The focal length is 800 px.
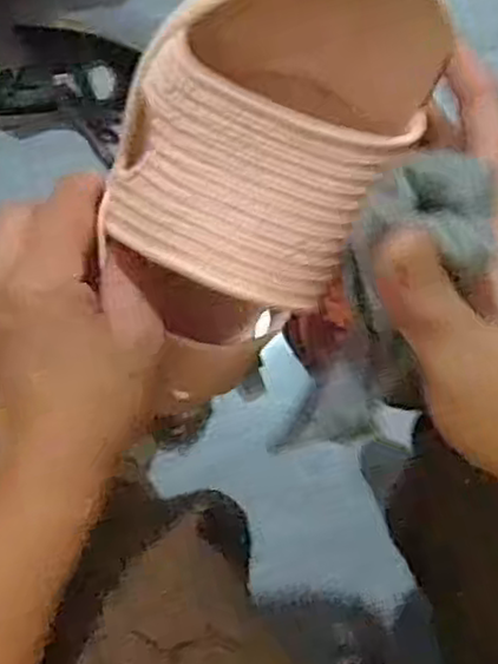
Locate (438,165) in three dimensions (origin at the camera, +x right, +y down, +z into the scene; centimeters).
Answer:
(6.0, -5.3, 24.4)

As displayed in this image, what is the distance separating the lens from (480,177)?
24.6 cm

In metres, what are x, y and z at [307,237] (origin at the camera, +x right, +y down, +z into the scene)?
(0.021, -0.034, 0.274)

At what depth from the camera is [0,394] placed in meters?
0.303

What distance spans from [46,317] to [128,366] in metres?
0.035

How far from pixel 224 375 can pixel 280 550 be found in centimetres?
48.7

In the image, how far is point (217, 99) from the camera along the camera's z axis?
0.833 ft

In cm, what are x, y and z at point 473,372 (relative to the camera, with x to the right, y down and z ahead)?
(7.1, 1.2, 24.9)

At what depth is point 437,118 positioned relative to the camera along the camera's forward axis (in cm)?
27.5

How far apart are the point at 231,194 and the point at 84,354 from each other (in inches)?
3.32

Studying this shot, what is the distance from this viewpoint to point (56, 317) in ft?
0.972

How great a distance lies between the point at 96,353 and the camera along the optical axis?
30.3 centimetres

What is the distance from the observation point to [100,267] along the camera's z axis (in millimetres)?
327

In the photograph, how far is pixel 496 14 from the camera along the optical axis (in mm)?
1152

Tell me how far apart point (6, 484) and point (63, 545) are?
3.1 centimetres

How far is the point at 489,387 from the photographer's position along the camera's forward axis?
25.2 centimetres
